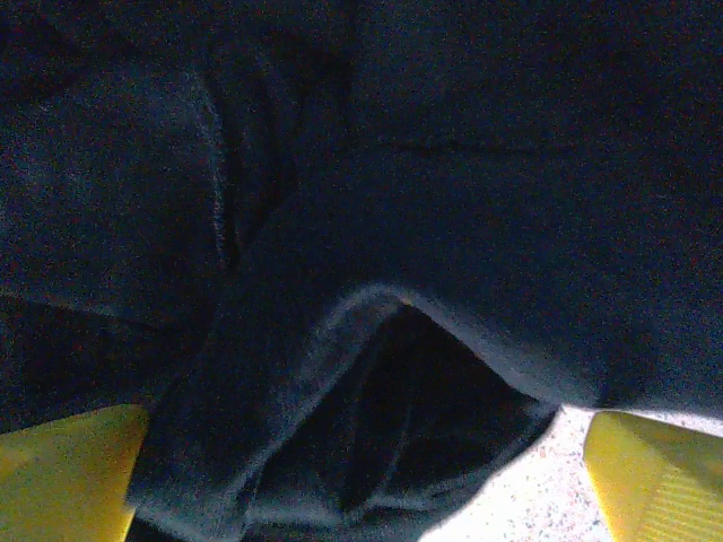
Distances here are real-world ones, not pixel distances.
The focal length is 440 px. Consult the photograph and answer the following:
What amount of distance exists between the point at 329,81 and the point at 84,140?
6.5 cm

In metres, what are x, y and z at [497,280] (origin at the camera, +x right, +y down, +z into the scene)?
(0.023, 0.002, 0.075)

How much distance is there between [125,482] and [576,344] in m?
0.09

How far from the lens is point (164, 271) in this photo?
0.395ft

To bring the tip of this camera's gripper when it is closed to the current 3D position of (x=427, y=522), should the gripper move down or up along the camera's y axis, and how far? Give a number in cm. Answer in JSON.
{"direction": "down", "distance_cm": 2.3}

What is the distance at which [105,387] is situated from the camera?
122 millimetres

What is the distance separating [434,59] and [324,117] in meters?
0.03

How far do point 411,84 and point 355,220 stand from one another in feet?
0.14

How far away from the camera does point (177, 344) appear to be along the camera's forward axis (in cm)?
12.1

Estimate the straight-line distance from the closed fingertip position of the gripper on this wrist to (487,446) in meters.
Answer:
0.03

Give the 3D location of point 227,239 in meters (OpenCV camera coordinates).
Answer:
(-0.035, -0.008, 0.114)

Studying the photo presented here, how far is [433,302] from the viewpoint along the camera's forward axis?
0.243ft

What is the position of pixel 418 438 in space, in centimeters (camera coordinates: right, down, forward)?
(1.2, 3.6, 9.3)

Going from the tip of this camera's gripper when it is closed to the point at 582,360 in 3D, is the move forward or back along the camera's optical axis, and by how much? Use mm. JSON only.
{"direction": "back", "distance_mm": 17}

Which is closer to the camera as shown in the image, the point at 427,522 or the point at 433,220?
the point at 433,220

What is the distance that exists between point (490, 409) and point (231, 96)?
9.5 cm

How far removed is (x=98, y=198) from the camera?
117mm

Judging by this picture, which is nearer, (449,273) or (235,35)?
(449,273)

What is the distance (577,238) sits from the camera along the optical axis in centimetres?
7.8

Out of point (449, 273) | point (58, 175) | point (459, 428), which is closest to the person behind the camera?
point (449, 273)

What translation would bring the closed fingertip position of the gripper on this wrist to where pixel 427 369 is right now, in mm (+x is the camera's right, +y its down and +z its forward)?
(13, -13, 2)

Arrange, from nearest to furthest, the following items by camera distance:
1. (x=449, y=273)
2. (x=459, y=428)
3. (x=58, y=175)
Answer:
(x=449, y=273) → (x=459, y=428) → (x=58, y=175)

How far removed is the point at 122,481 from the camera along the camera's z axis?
83mm

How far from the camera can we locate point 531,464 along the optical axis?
0.22m

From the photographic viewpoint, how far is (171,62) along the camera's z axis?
0.10 metres

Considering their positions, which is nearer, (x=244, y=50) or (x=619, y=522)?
(x=619, y=522)

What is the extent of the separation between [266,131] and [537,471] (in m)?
0.21
